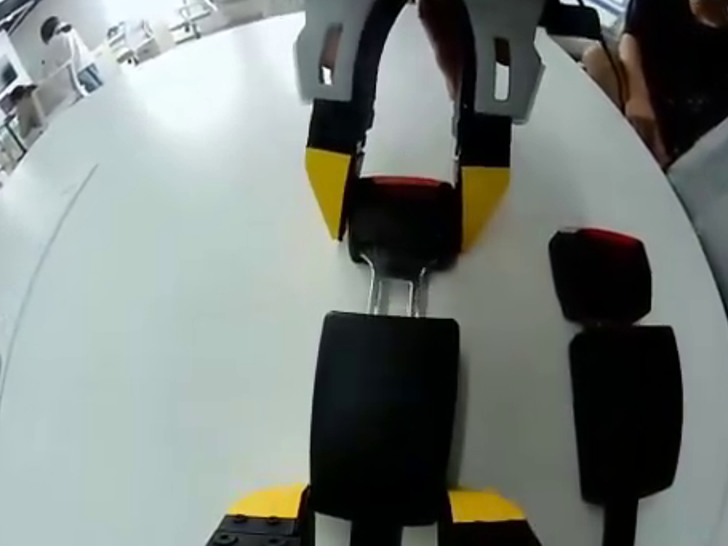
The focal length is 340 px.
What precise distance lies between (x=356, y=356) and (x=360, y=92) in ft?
0.363

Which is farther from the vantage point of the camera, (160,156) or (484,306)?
(160,156)

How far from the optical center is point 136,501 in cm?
11.5

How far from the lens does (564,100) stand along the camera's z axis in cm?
26.2

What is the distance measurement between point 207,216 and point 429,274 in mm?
145

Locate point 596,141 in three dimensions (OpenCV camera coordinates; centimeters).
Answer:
(19.6, -12.2, 22.7)

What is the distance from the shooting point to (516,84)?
0.376 feet

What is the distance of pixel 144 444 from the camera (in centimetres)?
13.2

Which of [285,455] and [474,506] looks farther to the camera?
[285,455]

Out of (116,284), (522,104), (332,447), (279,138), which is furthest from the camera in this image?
(279,138)

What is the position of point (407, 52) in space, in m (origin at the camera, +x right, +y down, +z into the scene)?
(0.045, -0.248, 0.316)

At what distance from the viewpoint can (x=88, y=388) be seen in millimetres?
149

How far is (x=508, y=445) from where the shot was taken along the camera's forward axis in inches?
4.82

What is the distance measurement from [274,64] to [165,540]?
0.430 metres

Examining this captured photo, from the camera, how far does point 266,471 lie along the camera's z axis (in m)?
0.124

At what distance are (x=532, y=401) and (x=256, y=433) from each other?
12.6cm

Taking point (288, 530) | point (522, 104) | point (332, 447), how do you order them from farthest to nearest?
point (522, 104) > point (332, 447) > point (288, 530)

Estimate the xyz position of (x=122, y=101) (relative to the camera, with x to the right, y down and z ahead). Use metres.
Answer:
(-0.368, -0.283, 0.376)

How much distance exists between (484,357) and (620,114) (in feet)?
1.075

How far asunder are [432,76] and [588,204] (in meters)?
0.186

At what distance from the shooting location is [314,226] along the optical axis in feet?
0.622

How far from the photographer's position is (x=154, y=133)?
0.931 feet

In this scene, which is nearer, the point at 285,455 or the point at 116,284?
the point at 285,455
